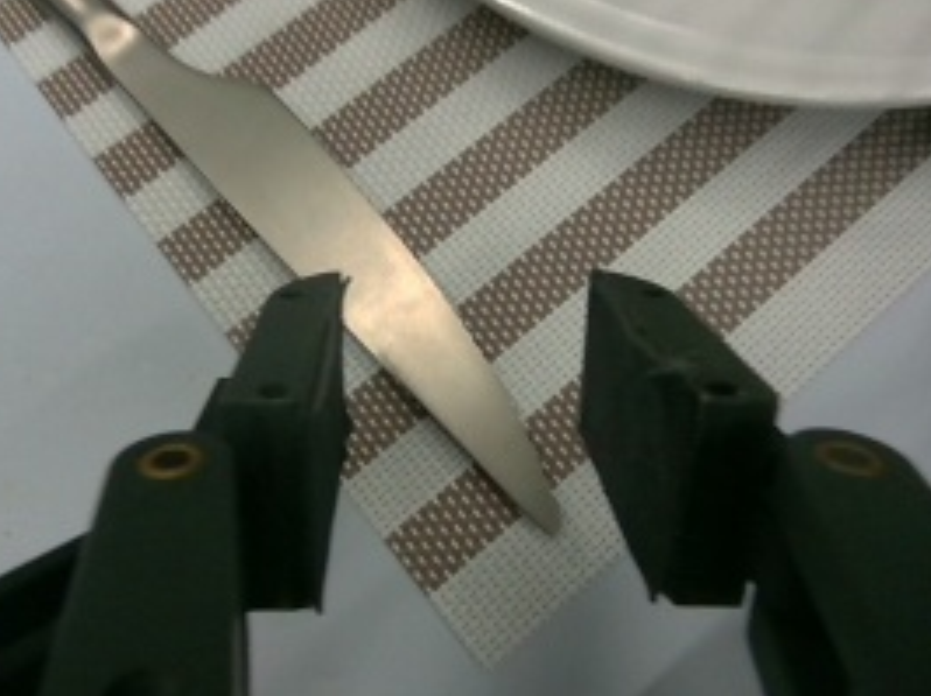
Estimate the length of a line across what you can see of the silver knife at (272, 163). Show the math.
Real size ≈ 2.0 cm
Opposite edges: (232, 201), (308, 130)
Apparent size = √((308 − 232)² + (201 − 130)²) = 104 px
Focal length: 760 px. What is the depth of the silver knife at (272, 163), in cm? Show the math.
Depth = focal length × real size / apparent size = 760 × 2.0 / 104 = 14.6 cm
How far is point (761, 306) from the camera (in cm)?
13.4
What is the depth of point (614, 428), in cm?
9.1
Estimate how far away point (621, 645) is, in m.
0.120
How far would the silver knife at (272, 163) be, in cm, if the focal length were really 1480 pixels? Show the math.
Depth = focal length × real size / apparent size = 1480 × 2.0 / 104 = 28.5 cm
